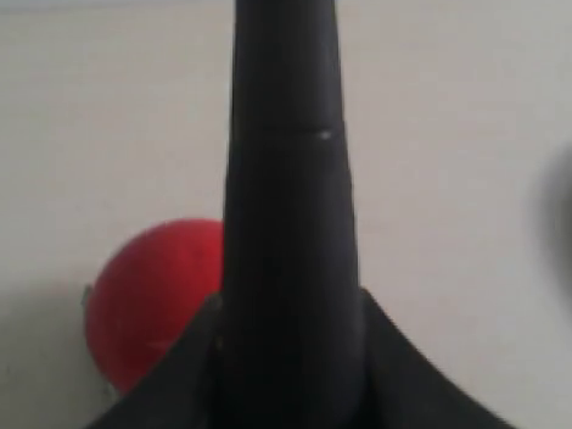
Can you estimate how far the black handle at (289, 212) is from the red button at (151, 299)? Reply in plain English. Answer: roughly 163 mm
Is the red button at (151, 299) farther from the camera than the black handle at (289, 212), or is it the other way around? Reply in plain English. Answer: That's the red button.
delta depth the surface at (459, 115) vs the surface at (140, 257)? Reply in plain English. Answer: The surface at (459, 115) sits 185 mm further back.
what's the gap in depth from the surface at (186, 173) to the surface at (537, 10)
Reply in plain English. Answer: The surface at (537, 10) is 160 mm farther back.
Is the surface at (105, 39) or is the surface at (20, 176) the farther one from the camera? Reply in plain English. Answer: The surface at (105, 39) is deeper.
